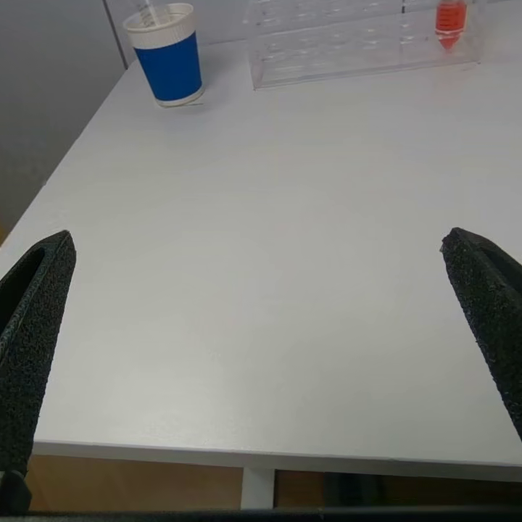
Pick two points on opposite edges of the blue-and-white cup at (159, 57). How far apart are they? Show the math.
Physical size: about 6.4 cm
Edges: (140, 62), (196, 49)
Size in pixels = sqrt((196 - 140)^2 + (62 - 49)^2) = 57 px
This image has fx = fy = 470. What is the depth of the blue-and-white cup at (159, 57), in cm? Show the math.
Depth = focal length * physical size / size in pixels = 470 * 6.4 / 57 = 52.8 cm
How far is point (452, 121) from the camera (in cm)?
41.2
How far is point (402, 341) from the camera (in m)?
0.259
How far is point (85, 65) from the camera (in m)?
0.770
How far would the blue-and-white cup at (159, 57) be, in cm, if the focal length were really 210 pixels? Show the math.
Depth = focal length * physical size / size in pixels = 210 * 6.4 / 57 = 23.6 cm
